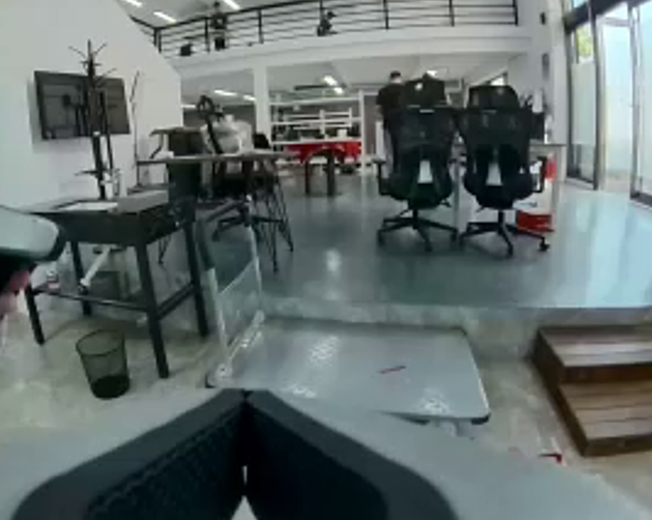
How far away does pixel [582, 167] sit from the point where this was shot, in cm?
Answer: 523.9
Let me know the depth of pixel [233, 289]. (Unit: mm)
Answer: 1494
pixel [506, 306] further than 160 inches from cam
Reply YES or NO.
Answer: NO
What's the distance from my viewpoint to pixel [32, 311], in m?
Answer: 1.727
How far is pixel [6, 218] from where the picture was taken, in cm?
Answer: 16.7
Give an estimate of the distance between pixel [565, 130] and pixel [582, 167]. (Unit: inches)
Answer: 28.3
